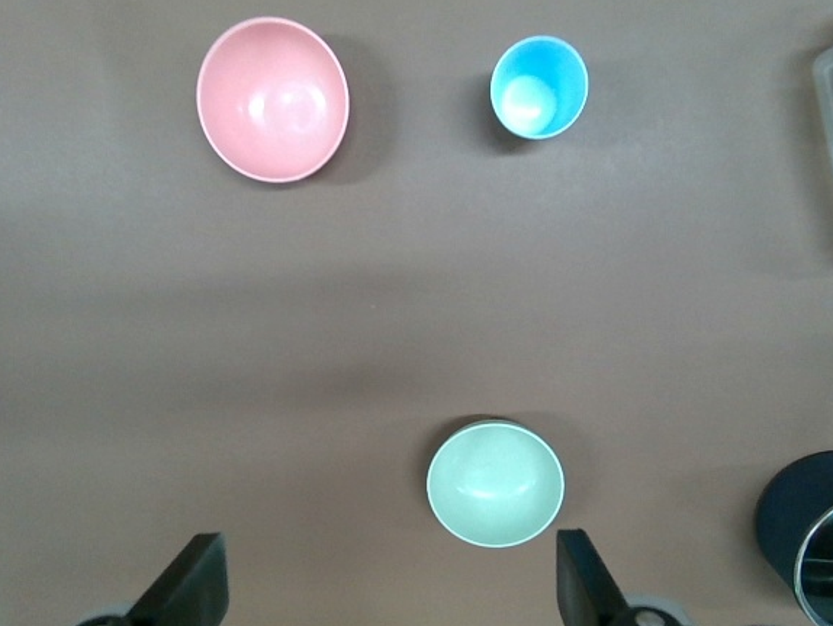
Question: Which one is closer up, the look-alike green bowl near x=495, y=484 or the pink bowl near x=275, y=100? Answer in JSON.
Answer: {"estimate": "pink bowl"}

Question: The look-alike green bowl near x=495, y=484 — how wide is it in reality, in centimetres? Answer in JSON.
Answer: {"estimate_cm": 13.4}

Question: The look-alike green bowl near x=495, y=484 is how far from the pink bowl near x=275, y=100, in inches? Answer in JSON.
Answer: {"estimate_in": 17.6}

